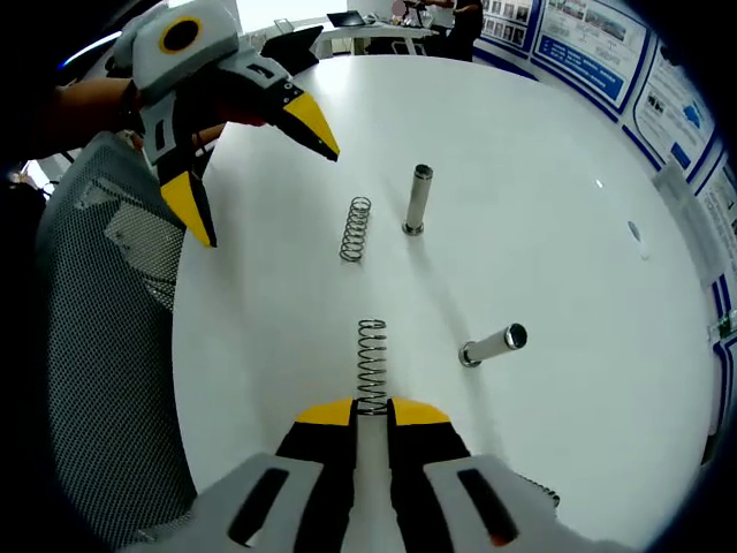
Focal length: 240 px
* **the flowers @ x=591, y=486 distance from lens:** no flowers visible
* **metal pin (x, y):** x=492, y=343
